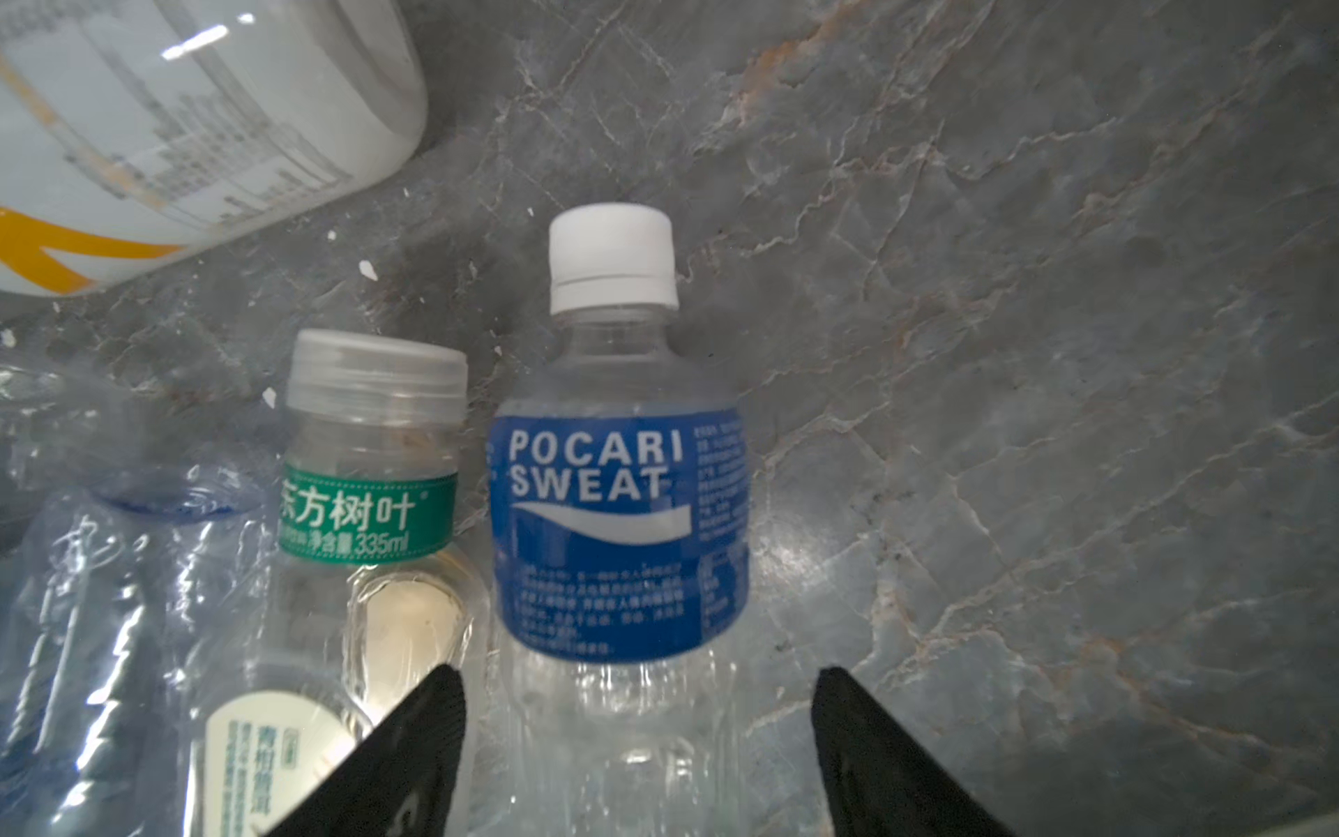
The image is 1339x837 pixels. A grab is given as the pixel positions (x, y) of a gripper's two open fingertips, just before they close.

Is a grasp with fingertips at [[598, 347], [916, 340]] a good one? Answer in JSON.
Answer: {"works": false, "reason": "finger_hits_object"}

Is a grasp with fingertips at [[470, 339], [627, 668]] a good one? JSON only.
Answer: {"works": true}

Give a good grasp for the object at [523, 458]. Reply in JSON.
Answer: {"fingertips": [[461, 413], [778, 407]]}

